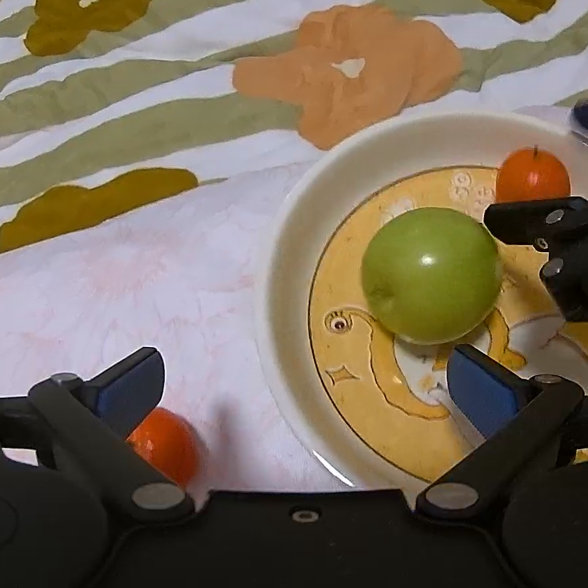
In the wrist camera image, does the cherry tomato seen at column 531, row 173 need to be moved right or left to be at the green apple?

left

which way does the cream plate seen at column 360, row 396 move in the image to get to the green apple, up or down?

up

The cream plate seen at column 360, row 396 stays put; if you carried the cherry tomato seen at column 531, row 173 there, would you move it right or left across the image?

left

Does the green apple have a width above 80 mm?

nope

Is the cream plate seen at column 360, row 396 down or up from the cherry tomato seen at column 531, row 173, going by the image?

down

